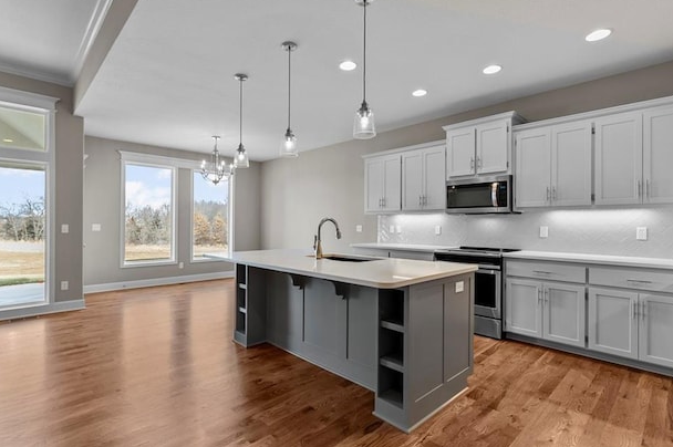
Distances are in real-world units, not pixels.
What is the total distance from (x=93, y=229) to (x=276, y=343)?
4.59 m

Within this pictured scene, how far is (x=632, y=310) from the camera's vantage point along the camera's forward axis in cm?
299

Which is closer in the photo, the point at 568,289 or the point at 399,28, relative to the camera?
the point at 399,28

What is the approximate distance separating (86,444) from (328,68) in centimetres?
336

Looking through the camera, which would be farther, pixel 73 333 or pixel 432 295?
pixel 73 333

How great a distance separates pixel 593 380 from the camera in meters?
2.82

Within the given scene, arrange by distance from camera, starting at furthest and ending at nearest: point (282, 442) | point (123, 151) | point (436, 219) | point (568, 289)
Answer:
point (123, 151)
point (436, 219)
point (568, 289)
point (282, 442)

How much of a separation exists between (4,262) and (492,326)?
6000 mm

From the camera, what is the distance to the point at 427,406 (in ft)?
7.45

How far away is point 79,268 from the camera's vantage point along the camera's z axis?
196 inches

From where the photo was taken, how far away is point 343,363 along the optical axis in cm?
285

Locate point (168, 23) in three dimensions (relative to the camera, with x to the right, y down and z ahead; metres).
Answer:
(-1.26, -1.50, 2.66)

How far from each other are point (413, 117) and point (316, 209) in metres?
2.75

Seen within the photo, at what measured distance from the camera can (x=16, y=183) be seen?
15.0ft

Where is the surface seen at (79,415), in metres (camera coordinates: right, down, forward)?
(-1.65, 1.23, 2.25)

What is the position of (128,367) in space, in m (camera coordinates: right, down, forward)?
(-1.77, 1.23, 2.99)

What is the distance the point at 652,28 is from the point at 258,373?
4126 mm

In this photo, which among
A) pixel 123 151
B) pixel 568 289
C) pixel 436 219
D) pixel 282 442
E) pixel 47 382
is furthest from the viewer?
pixel 123 151

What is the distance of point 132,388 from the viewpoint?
103 inches

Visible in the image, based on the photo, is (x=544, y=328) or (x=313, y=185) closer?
(x=544, y=328)

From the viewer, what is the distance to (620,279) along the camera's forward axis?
121 inches

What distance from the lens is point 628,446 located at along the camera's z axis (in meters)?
1.97

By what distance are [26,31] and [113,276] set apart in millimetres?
4162
